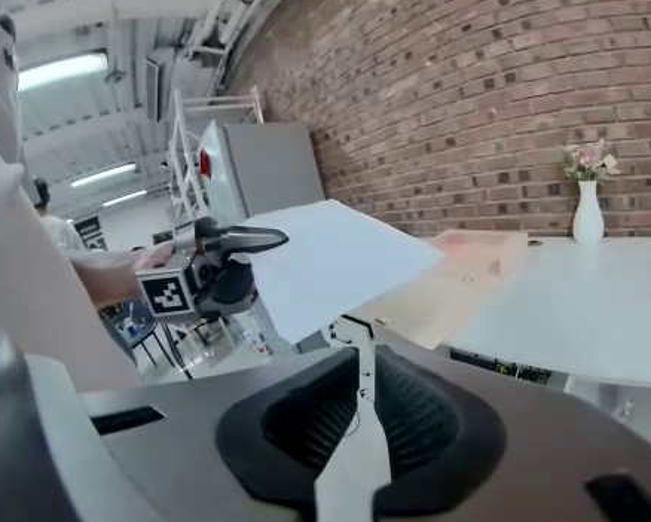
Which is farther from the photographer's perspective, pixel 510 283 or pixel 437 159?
pixel 437 159

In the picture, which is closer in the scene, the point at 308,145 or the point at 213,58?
the point at 308,145

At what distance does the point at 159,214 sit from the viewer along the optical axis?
421.5 centimetres

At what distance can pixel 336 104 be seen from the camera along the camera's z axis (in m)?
1.187

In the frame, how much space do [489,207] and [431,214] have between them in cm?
29.0

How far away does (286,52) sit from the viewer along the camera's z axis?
52.35 inches

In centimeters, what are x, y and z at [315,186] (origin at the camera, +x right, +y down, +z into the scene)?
(-7.1, -48.5, 143.6)

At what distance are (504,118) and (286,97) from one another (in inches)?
61.45

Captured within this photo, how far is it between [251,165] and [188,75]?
2028 mm

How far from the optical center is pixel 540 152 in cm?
54.2

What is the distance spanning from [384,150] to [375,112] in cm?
21.8

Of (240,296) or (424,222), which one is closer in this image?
(240,296)

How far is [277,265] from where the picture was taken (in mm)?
288

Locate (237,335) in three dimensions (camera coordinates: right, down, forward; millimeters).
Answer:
(-890, 747, 2224)

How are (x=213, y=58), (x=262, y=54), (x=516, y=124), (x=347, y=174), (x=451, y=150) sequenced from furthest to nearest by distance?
1. (x=213, y=58)
2. (x=262, y=54)
3. (x=347, y=174)
4. (x=451, y=150)
5. (x=516, y=124)

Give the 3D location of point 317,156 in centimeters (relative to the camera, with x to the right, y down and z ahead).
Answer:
(-7.3, -73.2, 149.9)

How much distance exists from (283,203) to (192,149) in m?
0.895

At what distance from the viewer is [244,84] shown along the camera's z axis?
76.33 inches

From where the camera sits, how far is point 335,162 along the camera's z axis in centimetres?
138.8

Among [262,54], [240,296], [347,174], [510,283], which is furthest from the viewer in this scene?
[262,54]

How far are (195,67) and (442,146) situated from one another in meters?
2.687

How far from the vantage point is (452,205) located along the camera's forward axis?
3.002ft

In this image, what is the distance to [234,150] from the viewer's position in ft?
3.613
